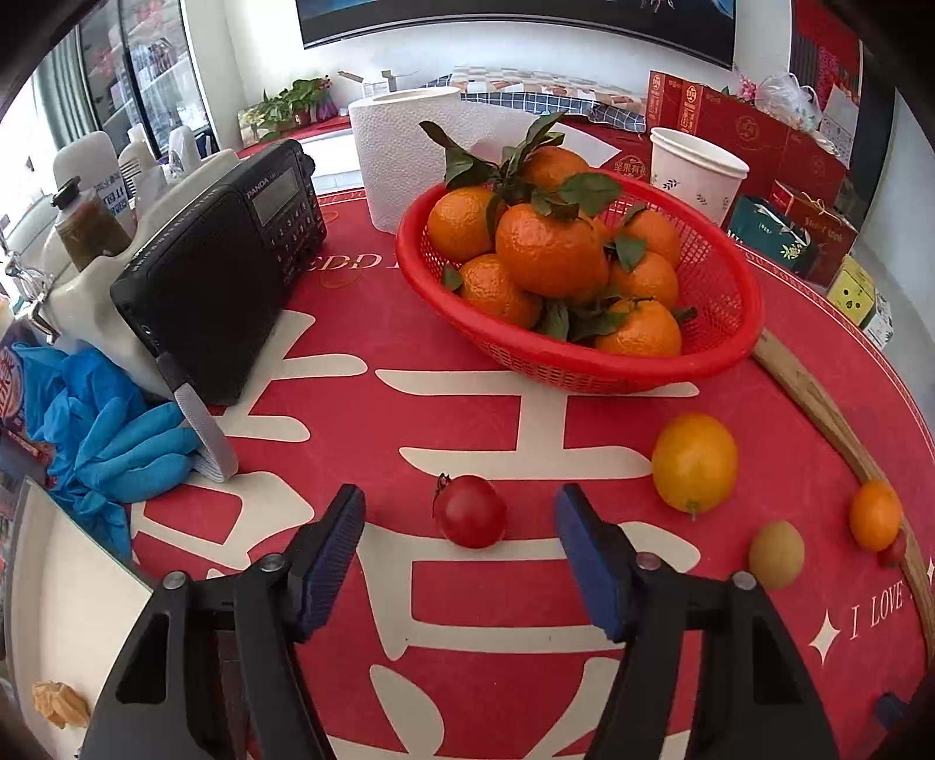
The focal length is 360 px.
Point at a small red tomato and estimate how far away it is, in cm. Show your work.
Position in the image: (469, 510)
Edges: (432, 509), (506, 514)
Apparent size = √((506 - 432)² + (514 - 509)²) = 74 px
Real size ≈ 2.3 cm
Distance = focal length × real size / apparent size = 360 × 2.3 / 74 = 11.2 cm
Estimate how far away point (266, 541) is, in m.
0.118
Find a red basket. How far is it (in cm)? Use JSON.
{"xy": [719, 304], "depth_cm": 13.3}
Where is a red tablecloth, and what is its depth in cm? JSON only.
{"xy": [526, 673], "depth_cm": 8.9}
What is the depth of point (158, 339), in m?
0.103
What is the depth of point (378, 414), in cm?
14.7
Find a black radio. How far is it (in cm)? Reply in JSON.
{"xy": [222, 275], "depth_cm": 13.2}
